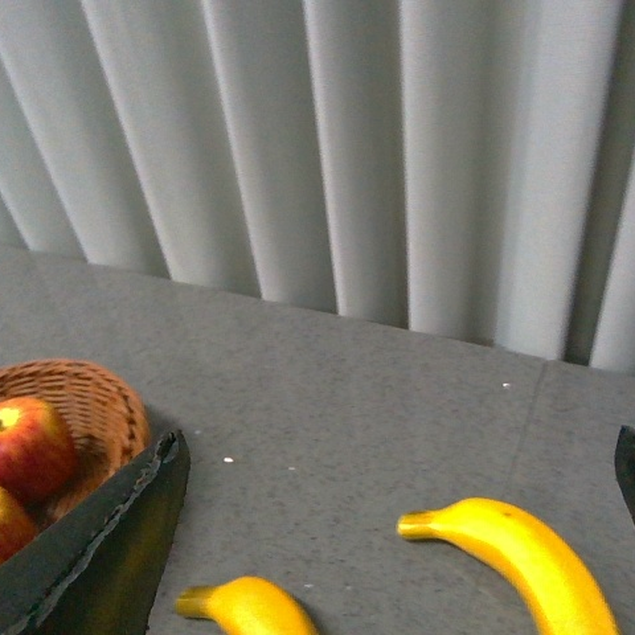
1. Left or right of the gripper: the banana basket located at <101, 410>?
1: left 2: right
1
2. Give the vertical distance between the gripper's pointing direction and the apple located at <16, 443> in the hand-mounted camera view.
1: down 17.4 centimetres 2: up 17.4 centimetres
1
3. Should the jaws be shifted right to match up with the apple located at <16, 443>?
1: No 2: Yes
1
4. The apple located at <16, 443> — how far ahead of the fingertips along the approach axis?
1: 8.7 centimetres 2: 39.3 centimetres 3: 18.5 centimetres
3
5. With 50 centimetres more along my pointing direction, would I still be short of the banana basket located at <101, 410>?
1: No 2: Yes
1
